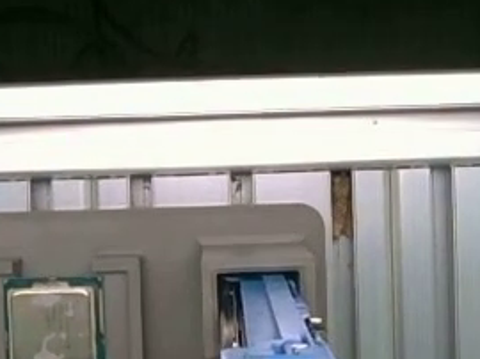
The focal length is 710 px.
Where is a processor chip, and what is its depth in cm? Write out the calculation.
Position in the image: (52, 313)
Edge pixels: (8, 328), (100, 325)
Size in pixels = √((100 - 8)² + (328 - 325)²) = 92 px
Real size ≈ 3.4 cm
Distance from the camera = focal length · real size / size in pixels = 710 · 3.4 / 92 = 26.2 cm
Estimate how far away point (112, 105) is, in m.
0.279
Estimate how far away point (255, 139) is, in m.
0.281
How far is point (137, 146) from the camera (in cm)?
28.0
